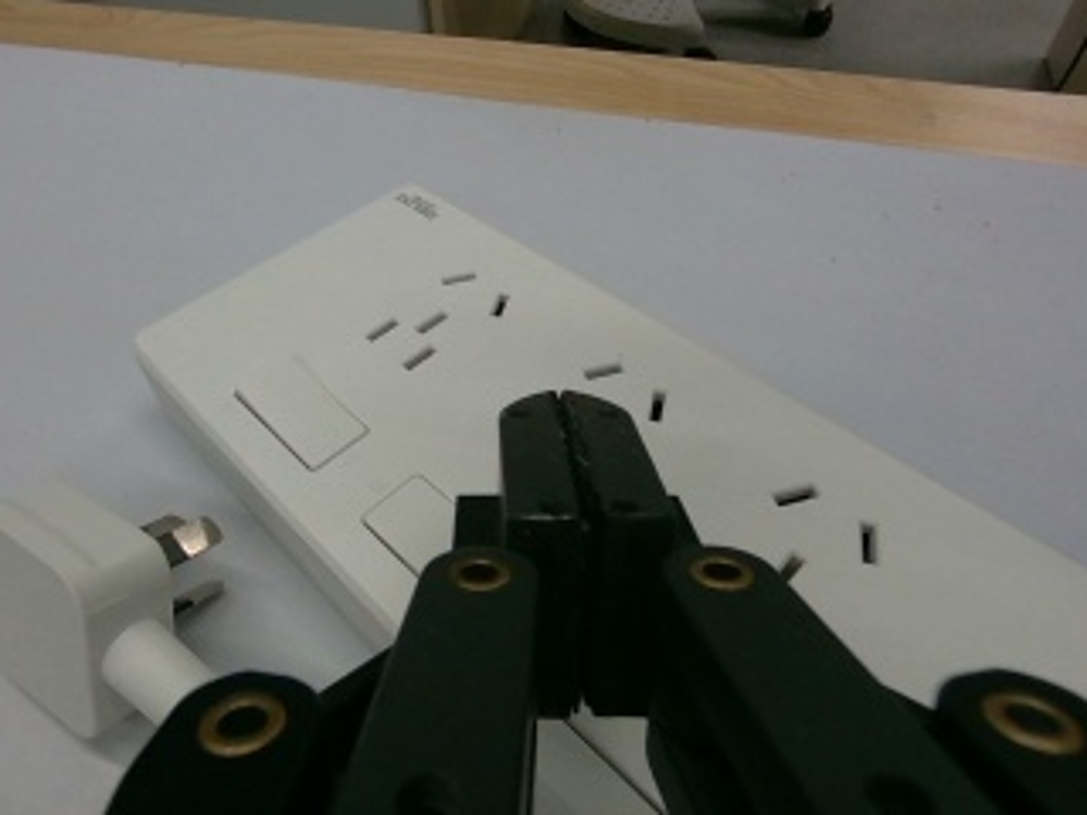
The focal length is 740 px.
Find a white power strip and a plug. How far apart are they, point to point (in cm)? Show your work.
White power strip: at (337, 368), depth ≈ 15.5 cm
Plug: at (73, 585), depth ≈ 11.1 cm
Gap in the image plane ≈ 4.7 cm
Depth gap = 15.5 − 11.1 = 4.4 cm
Total distance = √(gap in the image plane² + depth gap²) = √(4.7² + 4.4²) = 6.4 cm
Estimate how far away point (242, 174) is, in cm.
25.4
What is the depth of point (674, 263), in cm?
21.1
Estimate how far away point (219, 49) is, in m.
0.37
